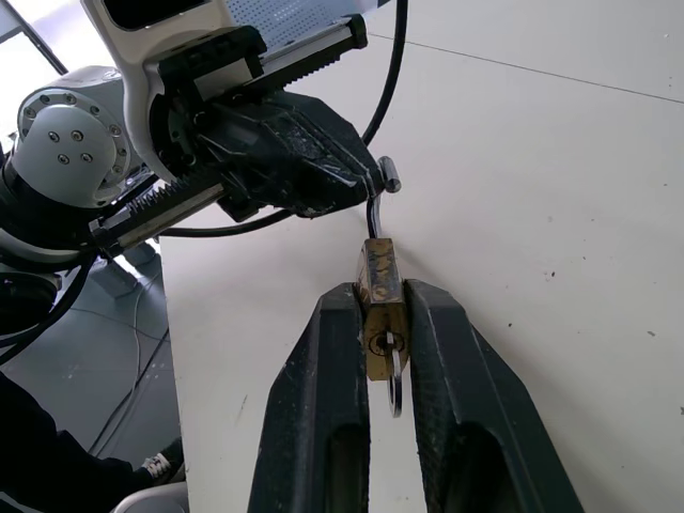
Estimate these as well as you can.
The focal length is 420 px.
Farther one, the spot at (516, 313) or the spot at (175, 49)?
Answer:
the spot at (516, 313)
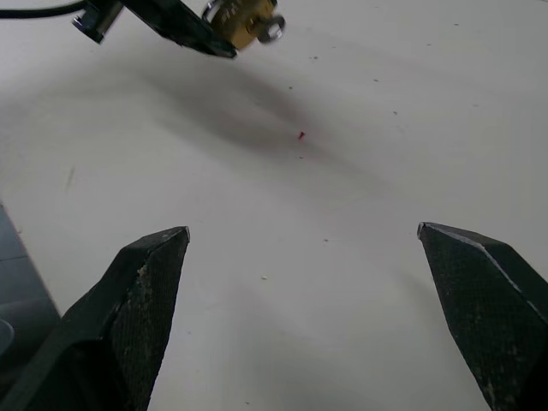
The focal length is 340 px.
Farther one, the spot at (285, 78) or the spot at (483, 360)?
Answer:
the spot at (285, 78)
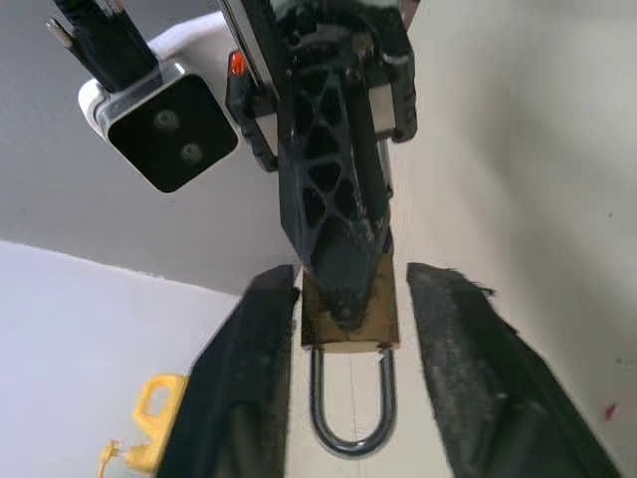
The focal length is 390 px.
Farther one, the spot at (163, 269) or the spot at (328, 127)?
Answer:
the spot at (163, 269)
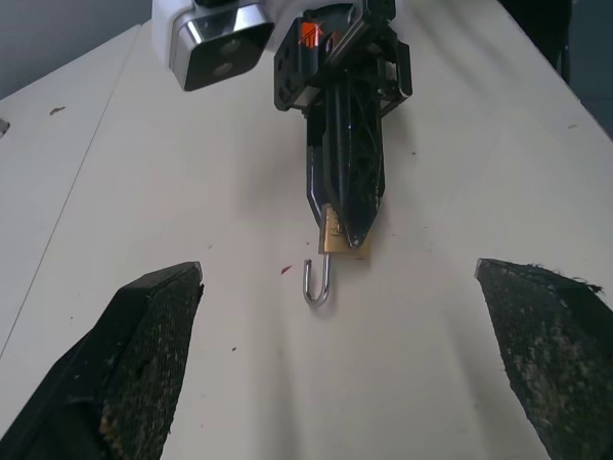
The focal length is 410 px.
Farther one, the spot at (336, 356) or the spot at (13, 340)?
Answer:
the spot at (13, 340)
